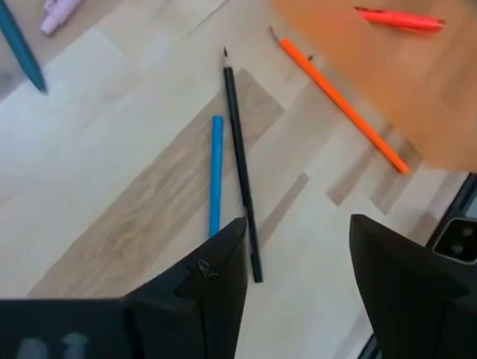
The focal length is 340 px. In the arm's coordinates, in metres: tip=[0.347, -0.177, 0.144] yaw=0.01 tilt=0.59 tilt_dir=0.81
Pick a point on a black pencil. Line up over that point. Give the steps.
Black pencil: at (243, 177)
Spot straight below the gripper: (193, 210)
Gap right in the picture ~ 0.034 m
Gap up in the picture ~ 0.024 m
Picture right, in the arm's axes = (cos(yaw), sin(yaw)) = (cos(0.01), sin(0.01)) = (1.000, 0.010)
Picture up, in the arm's axes = (-sin(yaw), cos(yaw)) = (-0.010, 1.000)
Move = gap right * picture right + gap up * picture up = 0.034 * (1.000, 0.010) + 0.024 * (-0.010, 1.000) = (0.034, 0.024) m
New position = tip + move = (0.347, -0.177) + (0.034, 0.024) = (0.381, -0.153) m
Distance to move = sqrt(0.034**2 + 0.024**2) = 0.042 m
Lined up before moving (within 0.02 m)? 0.042 >= 0.02, so no
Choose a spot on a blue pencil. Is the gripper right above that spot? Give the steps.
Blue pencil: at (215, 175)
Spot straight below the gripper: (193, 210)
Gap right in the picture ~ 0.014 m
Gap up in the picture ~ 0.025 m
Picture right, in the arm's axes = (cos(yaw), sin(yaw)) = (cos(0.01), sin(0.01)) = (1.000, 0.010)
Picture up, in the arm's axes = (-sin(yaw), cos(yaw)) = (-0.010, 1.000)
Move = gap right * picture right + gap up * picture up = 0.014 * (1.000, 0.010) + 0.025 * (-0.010, 1.000) = (0.014, 0.025) m
New position = tip + move = (0.347, -0.177) + (0.014, 0.025) = (0.361, -0.152) m
Distance to move = sqrt(0.014**2 + 0.025**2) = 0.029 m
Lined up (within 0.02 m)? 0.029 >= 0.02, so no
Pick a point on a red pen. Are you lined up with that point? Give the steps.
Red pen: at (402, 19)
Spot straight below the gripper: (193, 210)
Gap right in the picture ~ 0.180 m
Gap up in the picture ~ 0.167 m
Picture right, in the arm's axes = (cos(yaw), sin(yaw)) = (cos(0.01), sin(0.01)) = (1.000, 0.010)
Picture up, in the arm's axes = (-sin(yaw), cos(yaw)) = (-0.010, 1.000)
Move = gap right * picture right + gap up * picture up = 0.180 * (1.000, 0.010) + 0.167 * (-0.010, 1.000) = (0.178, 0.169) m
New position = tip + move = (0.347, -0.177) + (0.178, 0.169) = (0.525, -0.008) m
Distance to move = sqrt(0.178**2 + 0.169**2) = 0.245 m
Lined up (within 0.02 m)? 0.245 >= 0.02, so no
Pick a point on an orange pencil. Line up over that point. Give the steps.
Orange pencil: at (341, 103)
Spot straight below the gripper: (193, 210)
Gap right in the picture ~ 0.120 m
Gap up in the picture ~ 0.087 m
Picture right, in the arm's axes = (cos(yaw), sin(yaw)) = (cos(0.01), sin(0.01)) = (1.000, 0.010)
Picture up, in the arm's axes = (-sin(yaw), cos(yaw)) = (-0.010, 1.000)
Move = gap right * picture right + gap up * picture up = 0.120 * (1.000, 0.010) + 0.087 * (-0.010, 1.000) = (0.119, 0.088) m
New position = tip + move = (0.347, -0.177) + (0.119, 0.088) = (0.466, -0.089) m
Distance to move = sqrt(0.119**2 + 0.088**2) = 0.148 m
Lined up before moving (within 0.02 m)? 0.148 >= 0.02, so no
